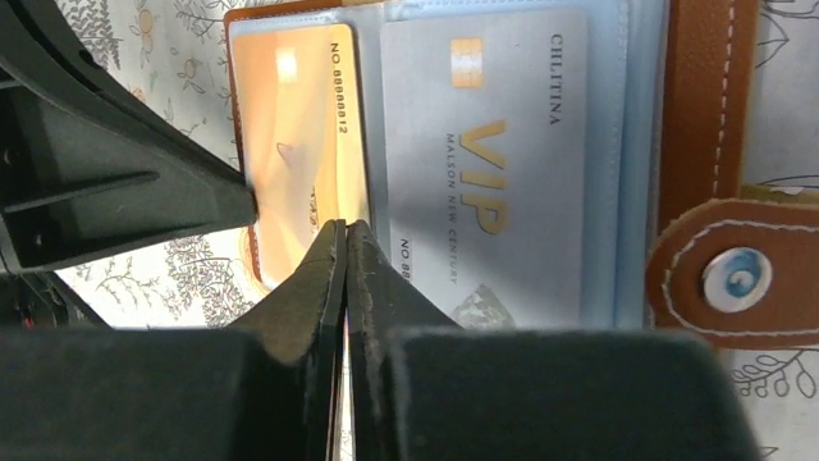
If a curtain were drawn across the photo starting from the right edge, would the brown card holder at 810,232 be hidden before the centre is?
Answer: yes
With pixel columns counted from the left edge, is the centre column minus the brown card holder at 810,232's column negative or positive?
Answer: negative
